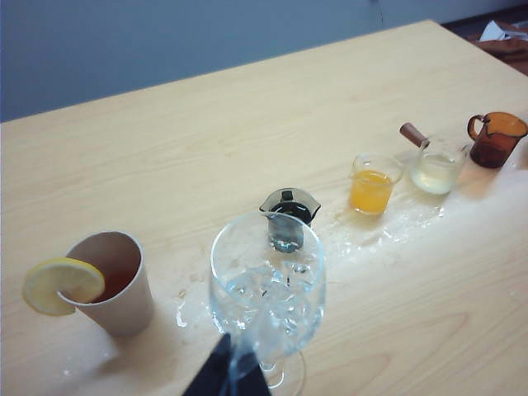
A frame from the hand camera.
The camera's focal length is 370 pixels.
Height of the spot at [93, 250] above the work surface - 7.9cm.
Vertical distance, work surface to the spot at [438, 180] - 2.2cm.
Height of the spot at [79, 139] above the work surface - 0.0cm.
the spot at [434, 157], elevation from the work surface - 3.4cm.
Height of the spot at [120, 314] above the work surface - 5.9cm.
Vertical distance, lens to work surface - 38.4cm.
